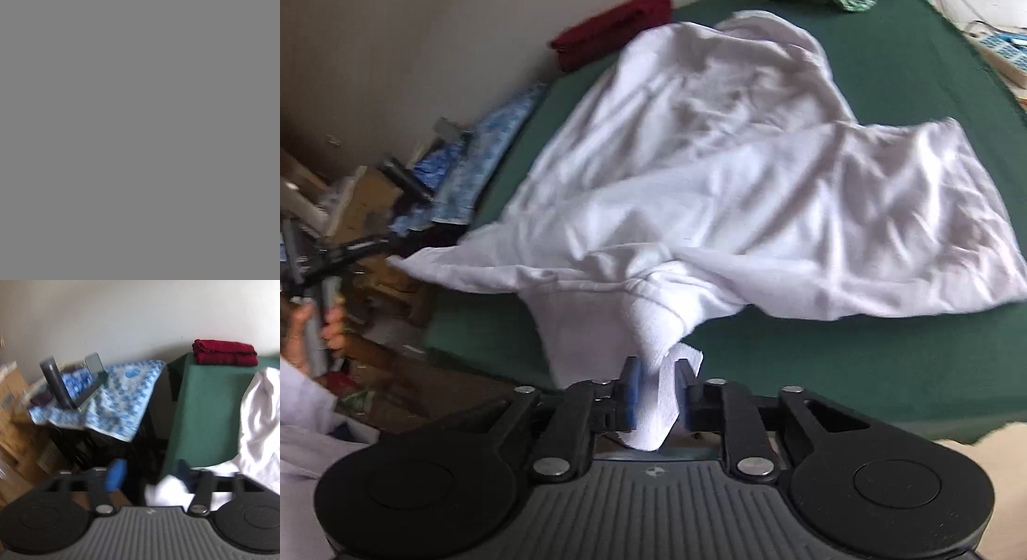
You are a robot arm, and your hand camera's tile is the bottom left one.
Along the camera's viewing axis, the folded dark red cloth seen at (225, 352) is 52.2 cm out.
Along the camera's viewing axis, the surface at (144, 287) is 53.7 cm out.
Along the camera's viewing axis, the surface at (29, 428) is 86.2 cm out.
Along the camera's viewing axis, the surface at (261, 334) is 51.2 cm out.
